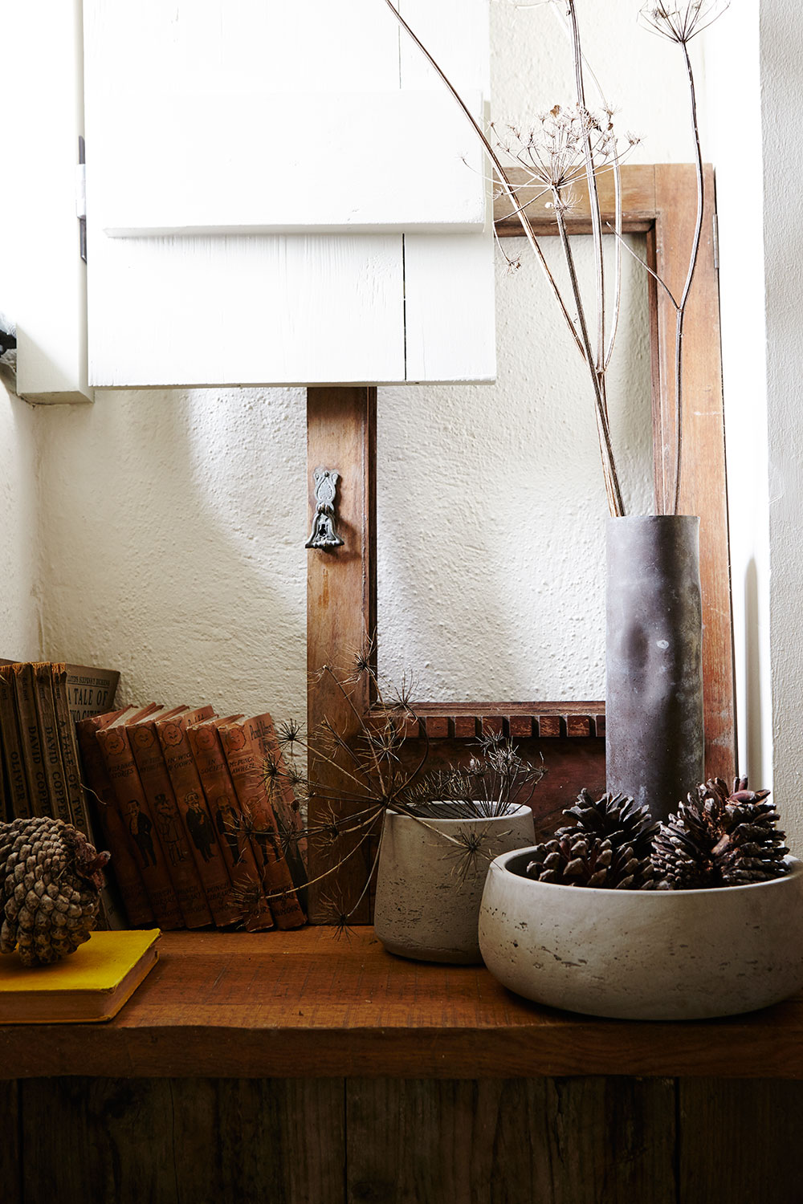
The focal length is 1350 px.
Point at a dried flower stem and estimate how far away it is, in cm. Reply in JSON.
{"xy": [686, 286], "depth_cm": 126.6}
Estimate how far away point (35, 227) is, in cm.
140.5
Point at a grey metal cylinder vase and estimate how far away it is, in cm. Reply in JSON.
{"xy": [654, 661], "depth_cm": 121.3}
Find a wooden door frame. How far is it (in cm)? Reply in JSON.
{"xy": [699, 495], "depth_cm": 135.9}
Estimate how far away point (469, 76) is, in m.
1.332
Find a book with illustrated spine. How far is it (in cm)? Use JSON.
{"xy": [140, 818], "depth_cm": 127.4}
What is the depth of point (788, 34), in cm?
125.2
